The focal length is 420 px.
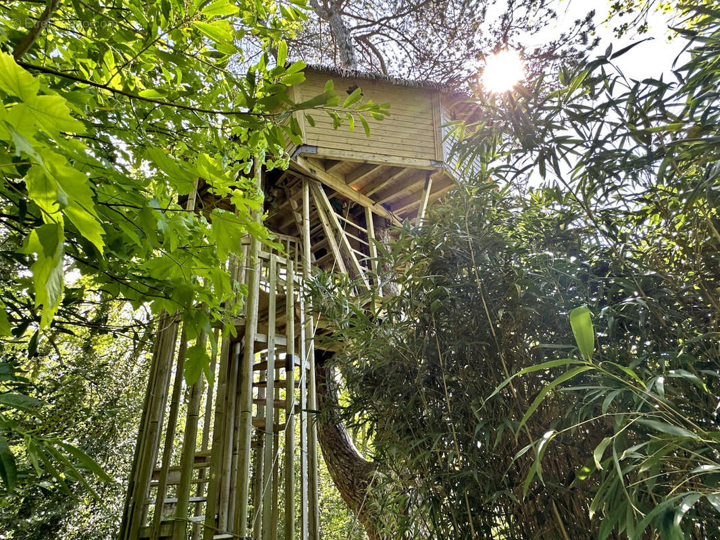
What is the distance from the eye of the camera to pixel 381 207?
5656 millimetres

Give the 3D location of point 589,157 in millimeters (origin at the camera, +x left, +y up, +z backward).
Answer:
(-640, 313, -1164)

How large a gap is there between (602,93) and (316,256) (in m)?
5.72

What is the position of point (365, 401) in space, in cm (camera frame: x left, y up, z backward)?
(-2, -49, -154)

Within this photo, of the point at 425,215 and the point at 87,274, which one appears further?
the point at 425,215

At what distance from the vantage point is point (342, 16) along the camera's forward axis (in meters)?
6.52

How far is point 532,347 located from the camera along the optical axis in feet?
3.91

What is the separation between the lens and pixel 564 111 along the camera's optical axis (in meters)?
1.18

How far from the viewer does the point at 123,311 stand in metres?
7.44

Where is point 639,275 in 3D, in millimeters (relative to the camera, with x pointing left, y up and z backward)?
(-727, -15, -1087)

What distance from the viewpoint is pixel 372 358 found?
1487mm

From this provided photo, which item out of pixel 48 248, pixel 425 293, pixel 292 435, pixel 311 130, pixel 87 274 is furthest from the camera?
pixel 311 130

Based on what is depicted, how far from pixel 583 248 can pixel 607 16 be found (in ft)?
13.2

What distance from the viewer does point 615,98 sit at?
1133mm

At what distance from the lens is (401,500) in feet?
4.52

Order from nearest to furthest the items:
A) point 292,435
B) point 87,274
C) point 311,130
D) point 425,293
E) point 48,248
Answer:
point 48,248
point 87,274
point 425,293
point 292,435
point 311,130

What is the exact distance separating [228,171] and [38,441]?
1.03 m

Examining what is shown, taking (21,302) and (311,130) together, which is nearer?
(21,302)

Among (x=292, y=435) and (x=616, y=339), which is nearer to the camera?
(x=616, y=339)

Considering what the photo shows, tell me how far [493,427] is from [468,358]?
8.0 inches

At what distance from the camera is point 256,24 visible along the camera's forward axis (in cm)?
112

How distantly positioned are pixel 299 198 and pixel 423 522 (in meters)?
4.93

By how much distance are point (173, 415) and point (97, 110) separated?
249cm
